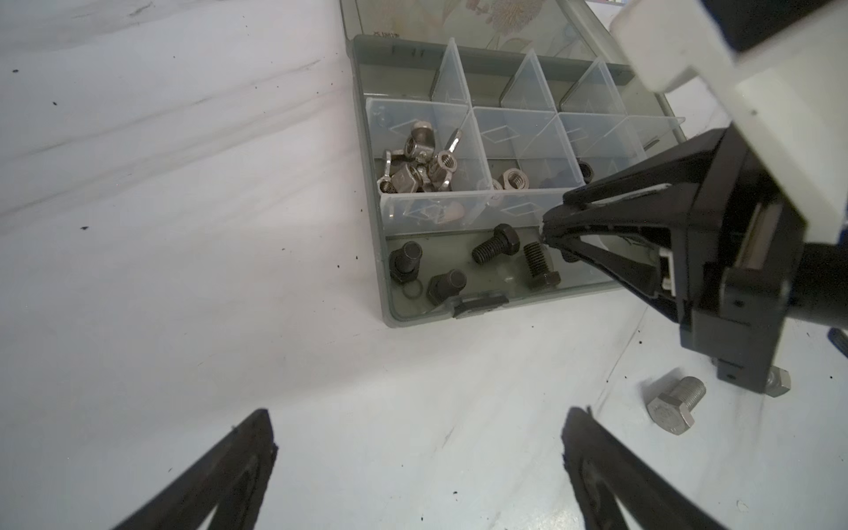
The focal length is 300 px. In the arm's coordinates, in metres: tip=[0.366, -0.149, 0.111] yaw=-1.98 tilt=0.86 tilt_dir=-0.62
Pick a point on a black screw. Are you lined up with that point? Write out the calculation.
Black screw: pixel (505, 244)
Going straight down, the gripper lands at: (378, 405)
Error right in the picture ≈ 0.088 m
Error up in the picture ≈ 0.104 m
Picture right, in the arm's axes = (cos(yaw), sin(yaw)) = (cos(-1.98), sin(-1.98)) = (-0.398, -0.917)
Picture up, in the arm's axes = (-sin(yaw), cos(yaw)) = (0.917, -0.398)
Move = error right * picture right + error up * picture up = 0.088 * (-0.398, -0.917) + 0.104 * (0.917, -0.398) = (0.060, -0.122) m
New position = tip + move = (0.366, -0.149) + (0.060, -0.122) = (0.426, -0.271) m
Distance to move = sqrt(0.060^2 + (-0.122)^2) = 0.136 m
Lined up (within 0.02 m)? 0.136 >= 0.02, so no
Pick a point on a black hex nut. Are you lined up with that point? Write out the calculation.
Black hex nut: pixel (404, 258)
Going straight down, the gripper lands at: (378, 405)
Error right in the picture ≈ 0.009 m
Error up in the picture ≈ 0.081 m
Picture right, in the arm's axes = (cos(yaw), sin(yaw)) = (cos(-1.98), sin(-1.98)) = (-0.398, -0.917)
Picture up, in the arm's axes = (-sin(yaw), cos(yaw)) = (0.917, -0.398)
Move = error right * picture right + error up * picture up = 0.009 * (-0.398, -0.917) + 0.081 * (0.917, -0.398) = (0.071, -0.040) m
New position = tip + move = (0.366, -0.149) + (0.071, -0.040) = (0.437, -0.189) m
Distance to move = sqrt(0.071^2 + (-0.040)^2) = 0.081 m
Lined up (within 0.02 m)? 0.081 >= 0.02, so no
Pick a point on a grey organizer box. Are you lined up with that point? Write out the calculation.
Grey organizer box: pixel (528, 137)
Going straight down, the gripper lands at: (378, 405)
Error right in the picture ≈ 0.112 m
Error up in the picture ≈ 0.190 m
Picture right, in the arm's axes = (cos(yaw), sin(yaw)) = (cos(-1.98), sin(-1.98)) = (-0.398, -0.917)
Picture up, in the arm's axes = (-sin(yaw), cos(yaw)) = (0.917, -0.398)
Move = error right * picture right + error up * picture up = 0.112 * (-0.398, -0.917) + 0.190 * (0.917, -0.398) = (0.130, -0.178) m
New position = tip + move = (0.366, -0.149) + (0.130, -0.178) = (0.496, -0.327) m
Distance to move = sqrt(0.130^2 + (-0.178)^2) = 0.220 m
Lined up (within 0.02 m)? 0.220 >= 0.02, so no
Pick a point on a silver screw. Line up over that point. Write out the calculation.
Silver screw: pixel (669, 409)
Going straight down, the gripper lands at: (378, 405)
Error right in the picture ≈ 0.210 m
Error up in the picture ≈ -0.006 m
Picture right, in the arm's axes = (cos(yaw), sin(yaw)) = (cos(-1.98), sin(-1.98)) = (-0.398, -0.917)
Picture up, in the arm's axes = (-sin(yaw), cos(yaw)) = (0.917, -0.398)
Move = error right * picture right + error up * picture up = 0.210 * (-0.398, -0.917) + (-0.006) * (0.917, -0.398) = (-0.089, -0.190) m
New position = tip + move = (0.366, -0.149) + (-0.089, -0.190) = (0.277, -0.339) m
Distance to move = sqrt((-0.089)^2 + (-0.190)^2) = 0.210 m
Lined up to begin with (within 0.02 m)? 0.210 >= 0.02, so no
